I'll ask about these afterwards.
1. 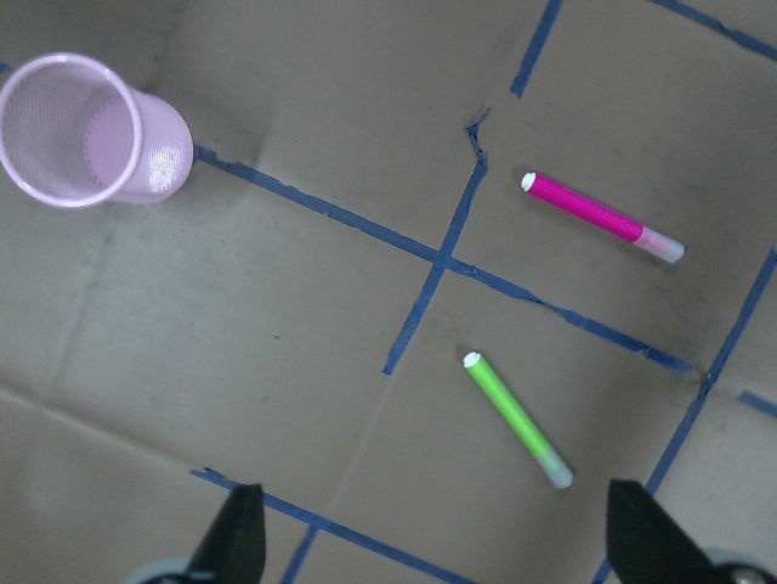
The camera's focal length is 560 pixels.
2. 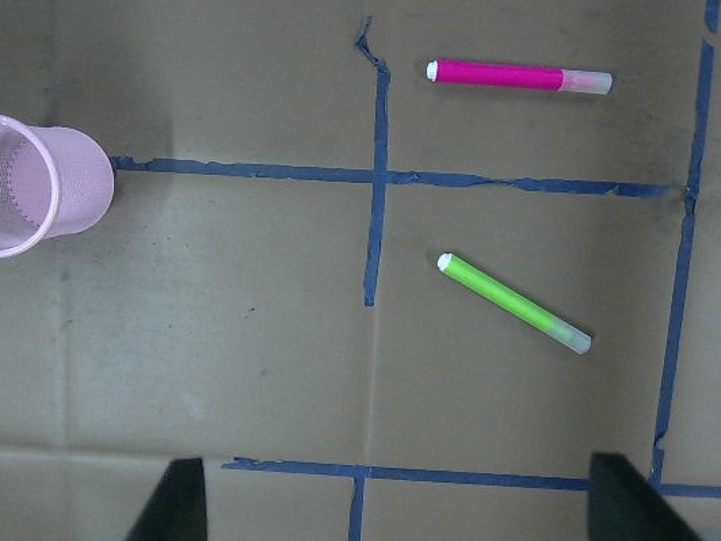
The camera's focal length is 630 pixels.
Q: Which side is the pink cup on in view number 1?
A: left
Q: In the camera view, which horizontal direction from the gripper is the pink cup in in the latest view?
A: left
